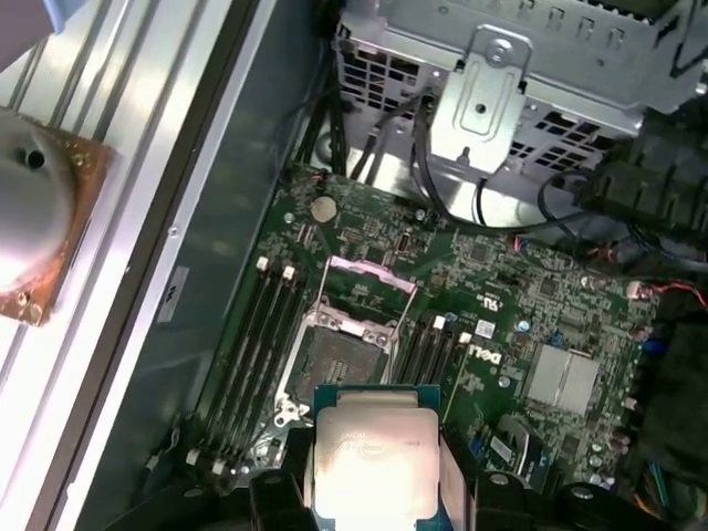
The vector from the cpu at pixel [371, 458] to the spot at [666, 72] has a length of 0.24 meters.
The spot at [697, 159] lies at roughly 0.26 meters from the camera.
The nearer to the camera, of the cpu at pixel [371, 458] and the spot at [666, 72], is the cpu at pixel [371, 458].
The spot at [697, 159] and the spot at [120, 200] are 0.41 meters apart.
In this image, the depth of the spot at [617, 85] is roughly 0.26 meters.
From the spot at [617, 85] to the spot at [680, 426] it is 0.21 meters.
